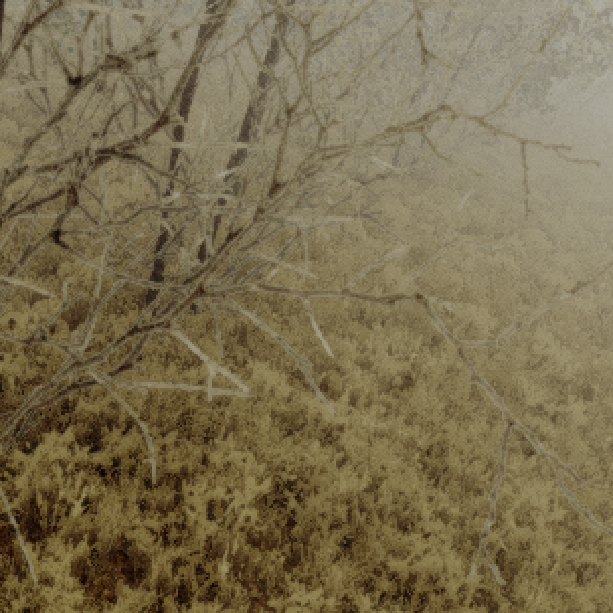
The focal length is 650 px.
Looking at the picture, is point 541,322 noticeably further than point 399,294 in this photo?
Yes

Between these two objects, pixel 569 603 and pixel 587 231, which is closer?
pixel 569 603

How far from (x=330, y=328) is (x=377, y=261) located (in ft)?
17.3

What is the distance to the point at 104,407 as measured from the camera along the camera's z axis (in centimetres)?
564

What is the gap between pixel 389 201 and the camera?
11.8 m

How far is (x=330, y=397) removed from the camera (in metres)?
6.99

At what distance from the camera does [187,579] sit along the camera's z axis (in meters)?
4.67

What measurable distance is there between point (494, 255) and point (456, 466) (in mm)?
5285

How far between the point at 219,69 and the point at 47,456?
46.6 feet

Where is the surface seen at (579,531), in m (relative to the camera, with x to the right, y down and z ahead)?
(2.48, 1.98, 6.10)

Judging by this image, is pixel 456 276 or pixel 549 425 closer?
pixel 549 425

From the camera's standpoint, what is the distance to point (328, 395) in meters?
7.00

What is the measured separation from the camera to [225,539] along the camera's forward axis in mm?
4995

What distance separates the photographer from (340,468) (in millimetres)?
5702

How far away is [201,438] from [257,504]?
950 millimetres

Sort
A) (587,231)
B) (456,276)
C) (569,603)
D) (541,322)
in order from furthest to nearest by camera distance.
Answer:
1. (587,231)
2. (456,276)
3. (541,322)
4. (569,603)

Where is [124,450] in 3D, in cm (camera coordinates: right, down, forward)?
(-135, 104, 506)

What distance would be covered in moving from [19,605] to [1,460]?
4.18 ft

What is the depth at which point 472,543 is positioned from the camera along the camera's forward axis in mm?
5810

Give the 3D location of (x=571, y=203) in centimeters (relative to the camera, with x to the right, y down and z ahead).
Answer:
(658, -261, 1565)

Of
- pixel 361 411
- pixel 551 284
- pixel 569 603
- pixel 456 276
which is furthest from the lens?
pixel 551 284

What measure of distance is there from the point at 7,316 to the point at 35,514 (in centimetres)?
206

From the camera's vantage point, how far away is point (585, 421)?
7.49m
